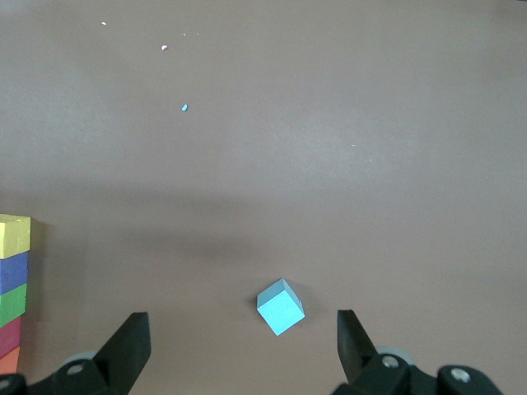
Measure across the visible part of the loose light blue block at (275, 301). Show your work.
True span: about 7.8 cm
Edges: (266, 288), (292, 325)
Apparent span = sqrt((292 - 266)^2 + (325 - 288)^2) = 45 px
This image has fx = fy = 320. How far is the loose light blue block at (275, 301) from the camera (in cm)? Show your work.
Distance = focal length * true span / apparent span = 320 * 7.8 / 45 = 55.5 cm
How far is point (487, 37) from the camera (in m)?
0.544
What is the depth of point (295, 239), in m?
0.579
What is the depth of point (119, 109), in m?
0.562
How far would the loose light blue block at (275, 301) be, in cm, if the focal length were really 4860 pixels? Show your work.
Distance = focal length * true span / apparent span = 4860 * 7.8 / 45 = 842.4 cm
